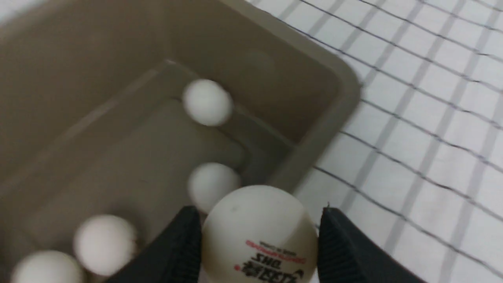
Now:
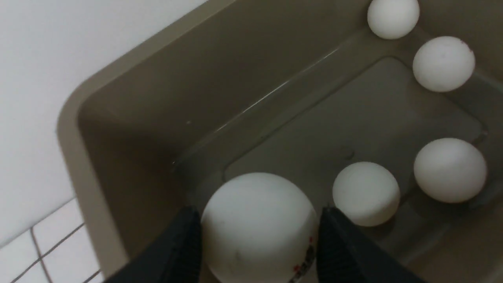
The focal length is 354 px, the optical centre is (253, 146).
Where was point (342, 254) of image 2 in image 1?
on the gripper
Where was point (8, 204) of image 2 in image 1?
out of view
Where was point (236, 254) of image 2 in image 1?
moved
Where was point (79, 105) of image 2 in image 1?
out of view
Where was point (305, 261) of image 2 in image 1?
on the gripper
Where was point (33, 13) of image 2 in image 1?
out of view
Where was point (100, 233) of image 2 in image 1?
out of view
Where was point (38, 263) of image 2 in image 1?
out of view
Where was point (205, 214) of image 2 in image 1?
on the gripper
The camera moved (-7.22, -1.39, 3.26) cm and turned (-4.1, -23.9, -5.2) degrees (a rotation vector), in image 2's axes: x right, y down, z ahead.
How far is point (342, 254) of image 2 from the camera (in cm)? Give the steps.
Same point in image 1: it moves with the camera, so can't triangulate
Depth by eye ≈ 9.3 cm
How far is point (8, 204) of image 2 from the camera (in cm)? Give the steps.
Same point in image 1: out of view, so can't triangulate
Depth by eye ≈ 28.4 cm
